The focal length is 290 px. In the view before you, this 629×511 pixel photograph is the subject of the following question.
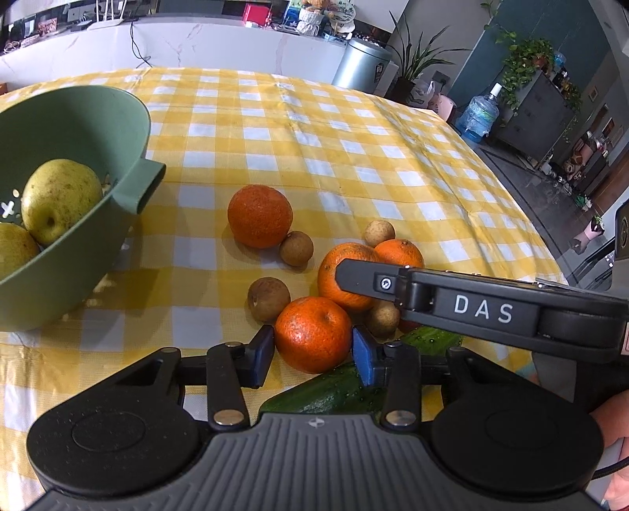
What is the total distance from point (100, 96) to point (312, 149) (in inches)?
9.14

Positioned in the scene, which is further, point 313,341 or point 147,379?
point 313,341

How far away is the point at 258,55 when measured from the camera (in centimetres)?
128.7

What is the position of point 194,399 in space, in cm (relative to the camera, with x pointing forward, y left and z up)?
(13.5, 6.5, -7.3)

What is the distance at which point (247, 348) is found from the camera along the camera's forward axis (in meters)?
0.113

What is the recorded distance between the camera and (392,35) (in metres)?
1.528

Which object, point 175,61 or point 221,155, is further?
point 175,61

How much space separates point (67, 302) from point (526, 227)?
0.606 meters

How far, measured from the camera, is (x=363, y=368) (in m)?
0.115

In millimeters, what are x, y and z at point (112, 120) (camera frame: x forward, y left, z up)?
(163, 154, 107)

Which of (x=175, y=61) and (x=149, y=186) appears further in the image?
(x=175, y=61)

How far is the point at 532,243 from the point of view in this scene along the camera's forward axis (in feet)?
1.293

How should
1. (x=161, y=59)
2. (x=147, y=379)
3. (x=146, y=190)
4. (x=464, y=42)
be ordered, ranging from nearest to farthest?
(x=147, y=379) < (x=146, y=190) < (x=161, y=59) < (x=464, y=42)

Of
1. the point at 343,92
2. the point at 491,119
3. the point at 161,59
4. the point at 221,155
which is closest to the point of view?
the point at 221,155

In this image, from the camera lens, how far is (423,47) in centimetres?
157.6

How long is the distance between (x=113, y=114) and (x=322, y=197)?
0.198 m

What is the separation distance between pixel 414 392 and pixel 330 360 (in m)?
0.073

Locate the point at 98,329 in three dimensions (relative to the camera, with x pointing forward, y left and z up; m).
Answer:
(0.136, 0.129, -0.040)

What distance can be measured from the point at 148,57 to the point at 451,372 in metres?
1.740

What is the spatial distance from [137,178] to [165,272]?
0.081 metres

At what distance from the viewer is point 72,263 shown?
95mm

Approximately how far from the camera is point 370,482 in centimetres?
4.1

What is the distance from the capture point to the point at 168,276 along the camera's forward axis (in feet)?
0.572
